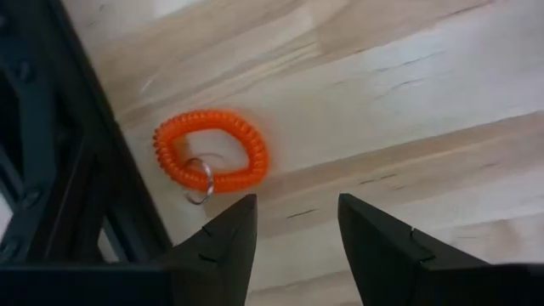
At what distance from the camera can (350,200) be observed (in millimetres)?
99

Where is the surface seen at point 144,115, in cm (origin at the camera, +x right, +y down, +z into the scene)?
(-6.7, -2.1, 14.2)

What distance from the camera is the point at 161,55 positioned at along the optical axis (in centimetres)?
13.0

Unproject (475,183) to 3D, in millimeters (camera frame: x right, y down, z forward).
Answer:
(93, 13, 125)

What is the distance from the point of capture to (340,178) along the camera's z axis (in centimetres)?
13.6

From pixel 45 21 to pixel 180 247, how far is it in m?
0.106

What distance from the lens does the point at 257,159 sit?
5.29 inches

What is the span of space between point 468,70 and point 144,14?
143mm

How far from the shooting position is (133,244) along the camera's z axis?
0.136m

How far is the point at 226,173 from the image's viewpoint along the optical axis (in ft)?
0.469

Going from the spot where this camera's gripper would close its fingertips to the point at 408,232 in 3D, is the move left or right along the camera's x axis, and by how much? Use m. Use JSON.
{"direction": "right", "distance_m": 0.026}

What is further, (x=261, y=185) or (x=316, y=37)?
(x=261, y=185)

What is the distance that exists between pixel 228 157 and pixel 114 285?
0.353 ft

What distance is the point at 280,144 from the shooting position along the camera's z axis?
0.444ft

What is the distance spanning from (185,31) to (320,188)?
98mm

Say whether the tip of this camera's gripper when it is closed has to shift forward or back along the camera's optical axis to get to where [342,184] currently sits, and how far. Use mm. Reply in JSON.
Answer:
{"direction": "forward", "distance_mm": 27}

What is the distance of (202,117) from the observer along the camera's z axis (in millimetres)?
133

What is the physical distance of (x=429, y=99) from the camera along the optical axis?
0.117m

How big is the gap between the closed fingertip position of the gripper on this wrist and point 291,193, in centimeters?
3.4

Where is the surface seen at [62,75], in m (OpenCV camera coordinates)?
(-0.084, -0.032, 0.108)

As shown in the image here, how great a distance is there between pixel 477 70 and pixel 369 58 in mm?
43

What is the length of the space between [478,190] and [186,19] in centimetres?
15.5

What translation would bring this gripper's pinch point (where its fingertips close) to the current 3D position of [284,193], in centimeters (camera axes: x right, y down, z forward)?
(-0.5, 0.1, 3.5)

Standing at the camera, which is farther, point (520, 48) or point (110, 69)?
point (110, 69)
